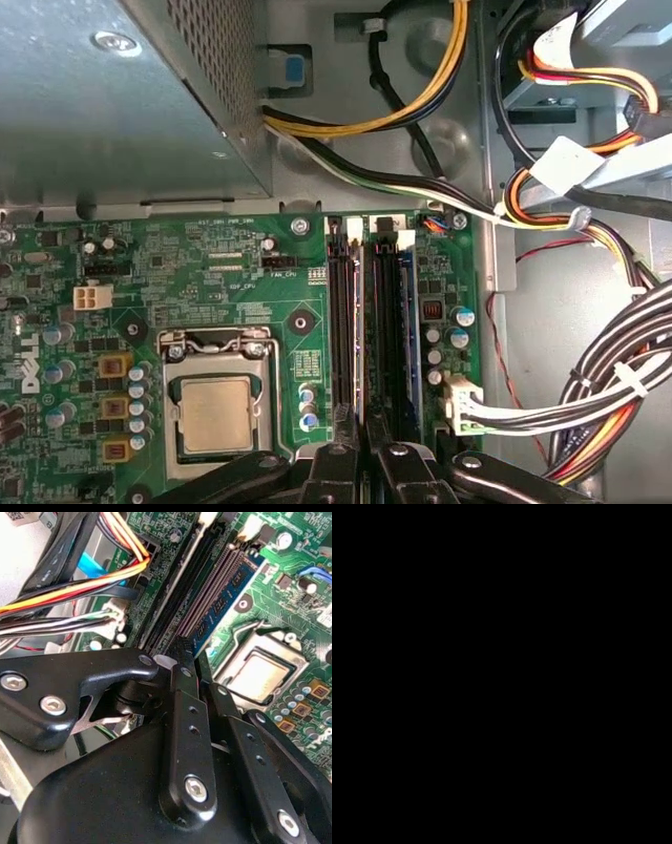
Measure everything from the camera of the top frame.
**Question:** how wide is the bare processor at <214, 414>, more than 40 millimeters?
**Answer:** No

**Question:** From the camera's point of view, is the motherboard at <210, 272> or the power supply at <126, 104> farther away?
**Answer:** The motherboard

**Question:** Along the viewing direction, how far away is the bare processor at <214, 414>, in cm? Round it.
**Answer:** 18 centimeters

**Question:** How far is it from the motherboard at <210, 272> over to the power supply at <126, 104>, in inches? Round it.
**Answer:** 4 inches

